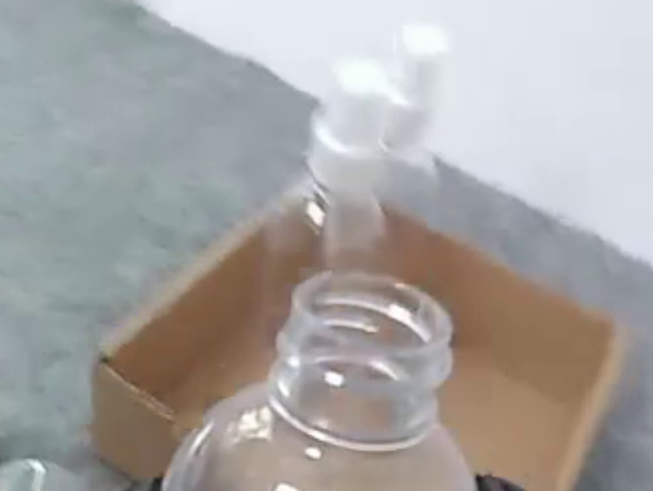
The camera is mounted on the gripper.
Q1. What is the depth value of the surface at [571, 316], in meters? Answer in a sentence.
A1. It's 0.381 m away.

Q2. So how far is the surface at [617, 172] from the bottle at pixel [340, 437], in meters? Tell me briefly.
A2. Roughly 0.426 m.

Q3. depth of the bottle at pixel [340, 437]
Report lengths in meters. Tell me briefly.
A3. Approximately 0.111 m.

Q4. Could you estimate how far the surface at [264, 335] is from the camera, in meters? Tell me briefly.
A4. 0.385 m or so.

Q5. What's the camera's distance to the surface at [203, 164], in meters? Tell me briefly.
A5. Roughly 0.468 m.

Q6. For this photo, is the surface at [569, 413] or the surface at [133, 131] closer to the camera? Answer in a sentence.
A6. It's the surface at [569, 413].

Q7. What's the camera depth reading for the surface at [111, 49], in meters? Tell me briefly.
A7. Looks like 0.532 m.

